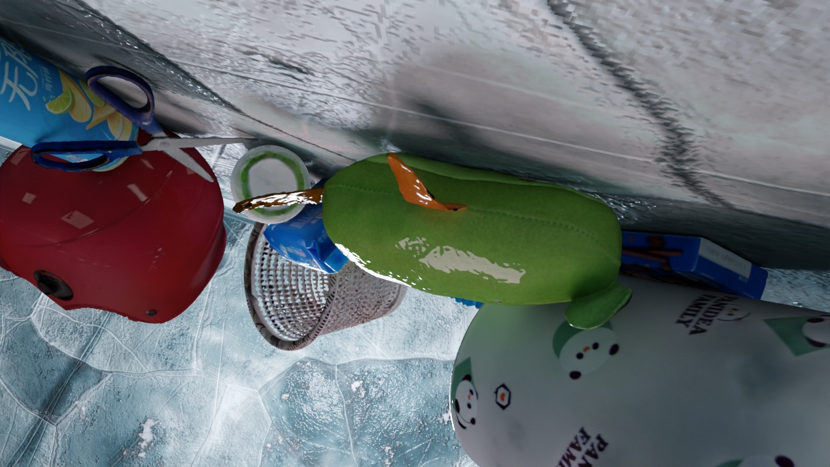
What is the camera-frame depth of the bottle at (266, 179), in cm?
59.3
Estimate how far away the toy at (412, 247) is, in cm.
39.4
